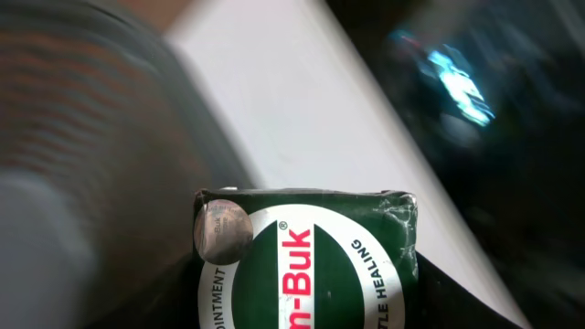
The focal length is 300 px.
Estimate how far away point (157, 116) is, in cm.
28.4
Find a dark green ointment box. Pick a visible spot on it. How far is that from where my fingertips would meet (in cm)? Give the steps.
Where the fingertips would meet: pixel (292, 270), depth ≈ 9.5 cm
Dark green ointment box: pixel (324, 274), depth ≈ 7.6 cm
Forward = object depth - fingertip depth = 7.6 - 9.5 = -1.9 cm
Right of the fingertips ≈ 0.8 cm
Down from the fingertips ≈ -0.6 cm
Distance = √(forward² + right² + down²) = √((-1.9)² + 0.8² + (-0.6)²) = 2.1 cm
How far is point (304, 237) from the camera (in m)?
0.08
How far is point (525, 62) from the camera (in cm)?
54.7
